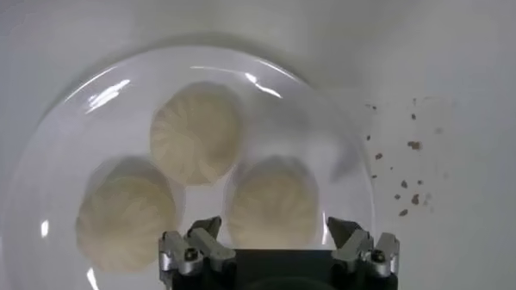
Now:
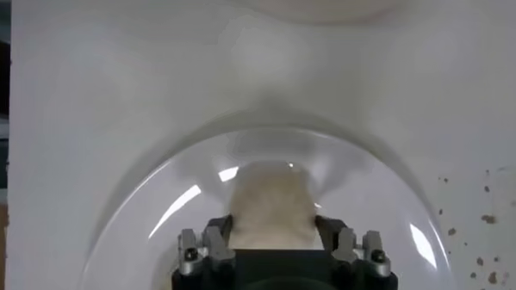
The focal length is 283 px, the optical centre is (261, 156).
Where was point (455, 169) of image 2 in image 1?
[383, 98]
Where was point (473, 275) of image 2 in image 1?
[397, 197]
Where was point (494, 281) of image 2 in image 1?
[417, 202]
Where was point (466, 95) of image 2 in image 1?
[396, 26]
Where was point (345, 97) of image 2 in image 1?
[275, 26]
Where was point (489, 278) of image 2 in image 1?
[412, 199]
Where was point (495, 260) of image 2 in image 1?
[419, 183]
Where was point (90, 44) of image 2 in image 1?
out of view
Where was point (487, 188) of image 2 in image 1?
[413, 116]
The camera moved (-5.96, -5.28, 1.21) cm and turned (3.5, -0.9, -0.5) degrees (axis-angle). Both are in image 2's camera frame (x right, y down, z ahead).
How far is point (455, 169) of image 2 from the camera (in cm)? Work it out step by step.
Same point in image 1: (383, 98)
Lens distortion: small
Without the rotation = (383, 98) rotated by (-3.5, 0.9, 0.5) degrees = (387, 117)
Parallax in x = 387 - 455 = -68 px
Pixels from centre = 387 - 261 = 126 px
Depth = (focal length * move right - pixels from centre * move ahead) / parallax = (283 * (-5.96) - 126 * 1.21) / (-68) = (-1686.68 - 152.46) / (-68) = -1839.14 / (-68) = 27.0 cm
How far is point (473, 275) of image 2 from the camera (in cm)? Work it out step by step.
Same point in image 1: (397, 197)
Lens distortion: small
Without the rotation = (397, 197) rotated by (-3.5, 0.9, 0.5) degrees = (404, 216)
Parallax in x = 404 - 473 = -69 px
Pixels from centre = 404 - 261 = 143 px
Depth = (focal length * move right - pixels from centre * move ahead) / parallax = (283 * (-5.96) - 143 * 1.21) / (-69) = (-1686.68 - 173.03) / (-69) = -1859.71 / (-69) = 27.0 cm
